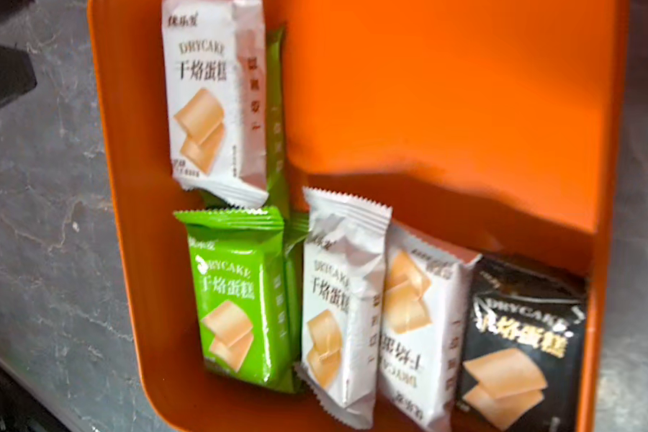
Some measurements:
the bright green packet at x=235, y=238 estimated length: 3.0 inches
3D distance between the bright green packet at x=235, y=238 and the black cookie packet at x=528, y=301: 4.9 inches
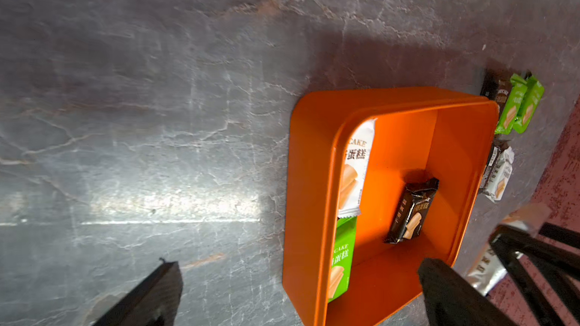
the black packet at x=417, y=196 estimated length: 2.7 inches
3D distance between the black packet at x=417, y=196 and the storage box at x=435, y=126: 3.0 inches
